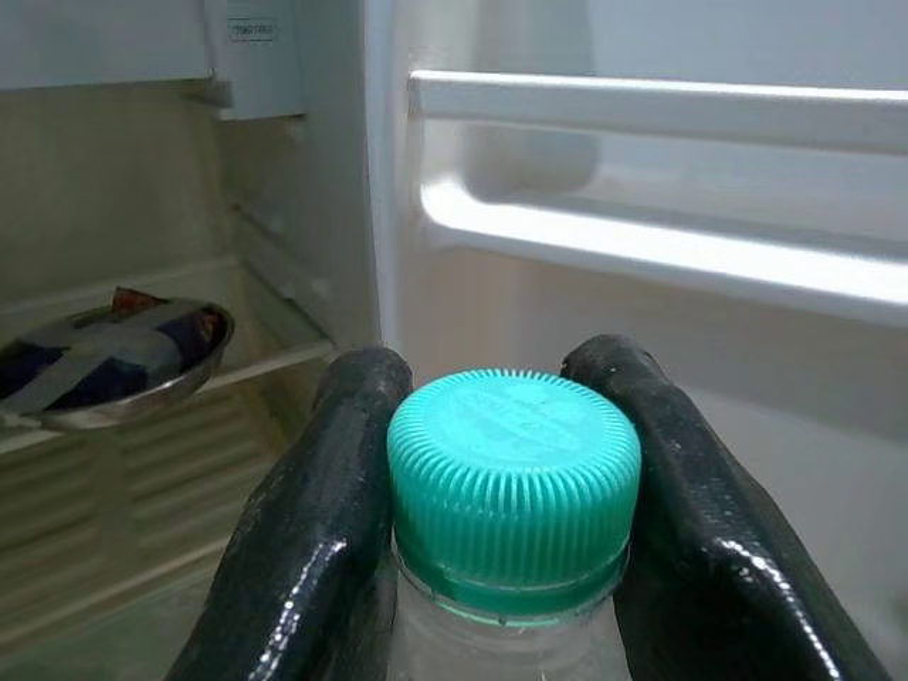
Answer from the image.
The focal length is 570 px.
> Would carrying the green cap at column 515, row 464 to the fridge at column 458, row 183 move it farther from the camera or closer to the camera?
Farther
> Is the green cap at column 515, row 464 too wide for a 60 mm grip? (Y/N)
N
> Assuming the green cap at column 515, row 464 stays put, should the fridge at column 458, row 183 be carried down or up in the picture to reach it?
Down
